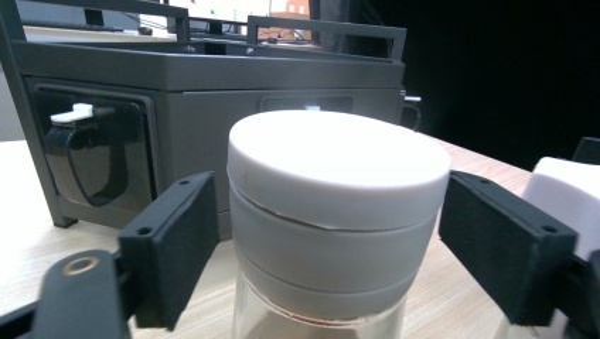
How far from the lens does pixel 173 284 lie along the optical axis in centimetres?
7.1

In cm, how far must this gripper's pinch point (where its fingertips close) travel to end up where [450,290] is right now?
18.3

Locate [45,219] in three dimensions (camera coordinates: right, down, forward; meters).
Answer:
(-0.232, 0.045, 0.279)

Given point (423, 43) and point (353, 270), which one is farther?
point (423, 43)

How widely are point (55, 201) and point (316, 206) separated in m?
0.28

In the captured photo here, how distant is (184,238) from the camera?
0.08 metres

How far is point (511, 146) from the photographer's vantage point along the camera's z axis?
46.26 inches

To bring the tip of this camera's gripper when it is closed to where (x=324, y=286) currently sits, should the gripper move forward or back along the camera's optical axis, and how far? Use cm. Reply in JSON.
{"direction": "back", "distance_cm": 3.0}

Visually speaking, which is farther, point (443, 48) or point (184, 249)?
point (443, 48)

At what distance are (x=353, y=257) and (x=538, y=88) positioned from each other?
51.94 inches

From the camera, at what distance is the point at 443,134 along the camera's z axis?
1390 millimetres

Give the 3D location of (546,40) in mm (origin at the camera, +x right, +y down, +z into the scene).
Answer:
(820, -433, 1014)

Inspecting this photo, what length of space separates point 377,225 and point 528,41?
4.363ft

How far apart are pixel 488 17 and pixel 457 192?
1369mm

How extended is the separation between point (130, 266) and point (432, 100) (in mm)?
1515

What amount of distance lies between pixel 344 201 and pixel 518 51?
4.426ft

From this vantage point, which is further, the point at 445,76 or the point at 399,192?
the point at 445,76

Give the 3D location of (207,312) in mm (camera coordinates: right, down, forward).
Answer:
(-61, 95, 202)

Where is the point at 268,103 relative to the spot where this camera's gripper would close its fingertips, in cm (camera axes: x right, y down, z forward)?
(-3.3, -5.7, 11.6)

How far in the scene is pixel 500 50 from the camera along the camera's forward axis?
3.716 feet

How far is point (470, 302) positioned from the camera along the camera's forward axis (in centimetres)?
22.5

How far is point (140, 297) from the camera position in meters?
0.07

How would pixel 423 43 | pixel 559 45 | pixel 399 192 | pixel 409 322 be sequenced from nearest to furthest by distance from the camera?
pixel 399 192 → pixel 409 322 → pixel 559 45 → pixel 423 43

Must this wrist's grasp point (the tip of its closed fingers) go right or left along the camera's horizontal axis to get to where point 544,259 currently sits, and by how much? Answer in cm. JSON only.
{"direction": "right", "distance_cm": 4.1}

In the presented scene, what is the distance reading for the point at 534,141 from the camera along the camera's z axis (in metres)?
1.11

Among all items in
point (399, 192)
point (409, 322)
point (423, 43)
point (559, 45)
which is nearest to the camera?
point (399, 192)

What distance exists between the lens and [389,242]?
68 millimetres
